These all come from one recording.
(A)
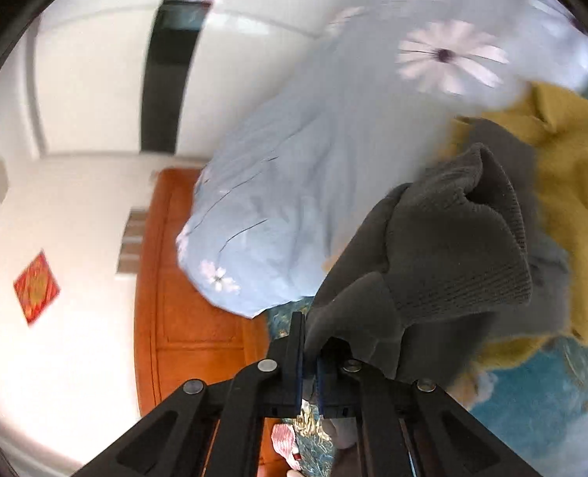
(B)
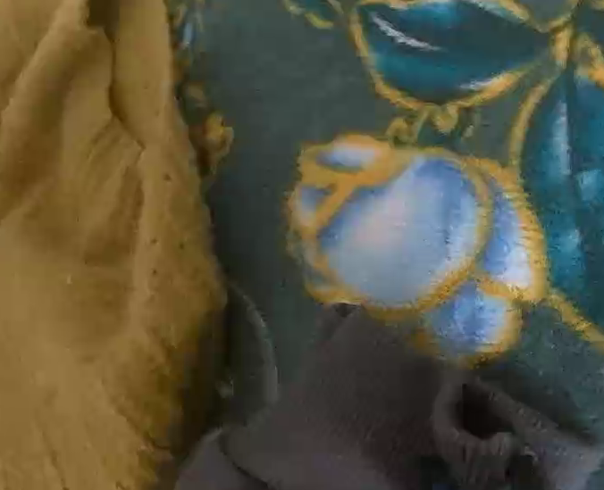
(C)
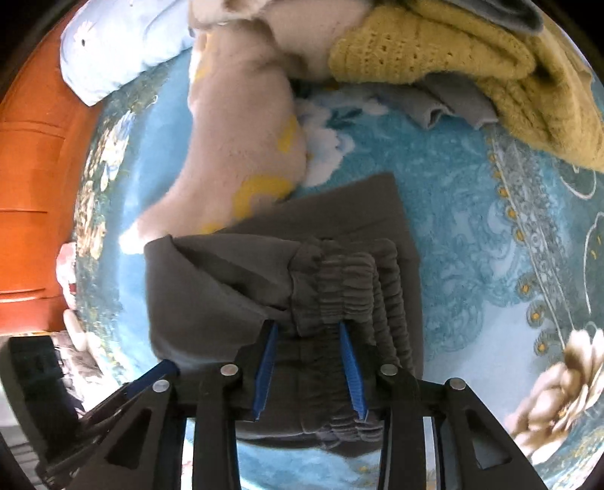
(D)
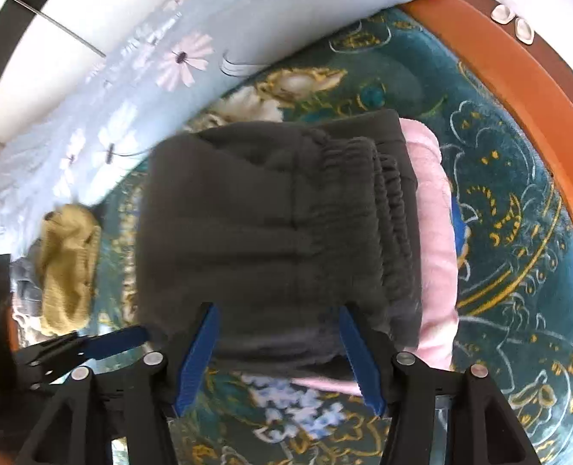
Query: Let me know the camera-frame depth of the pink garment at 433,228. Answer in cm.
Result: 17.2 centimeters
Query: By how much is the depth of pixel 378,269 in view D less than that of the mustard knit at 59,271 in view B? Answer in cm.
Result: 4.7 centimeters
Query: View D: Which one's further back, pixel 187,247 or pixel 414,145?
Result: Pixel 414,145
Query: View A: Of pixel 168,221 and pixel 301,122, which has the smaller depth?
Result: Pixel 301,122
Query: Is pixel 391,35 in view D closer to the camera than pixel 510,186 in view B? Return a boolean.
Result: False
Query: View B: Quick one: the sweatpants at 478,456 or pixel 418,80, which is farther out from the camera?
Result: Pixel 418,80
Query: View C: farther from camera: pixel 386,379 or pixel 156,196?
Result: Pixel 156,196
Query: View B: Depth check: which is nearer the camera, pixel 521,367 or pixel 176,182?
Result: Pixel 521,367
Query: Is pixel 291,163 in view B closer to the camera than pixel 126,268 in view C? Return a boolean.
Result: True
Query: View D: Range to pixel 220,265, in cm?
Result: 15.5 centimeters
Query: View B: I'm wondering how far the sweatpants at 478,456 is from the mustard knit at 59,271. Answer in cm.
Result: 14.1 centimeters
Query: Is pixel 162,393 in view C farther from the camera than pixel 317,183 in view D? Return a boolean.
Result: False
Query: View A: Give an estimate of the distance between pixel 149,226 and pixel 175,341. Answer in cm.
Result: 54.6 centimeters
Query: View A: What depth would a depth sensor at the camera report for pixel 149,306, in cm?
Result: 81.5 centimeters
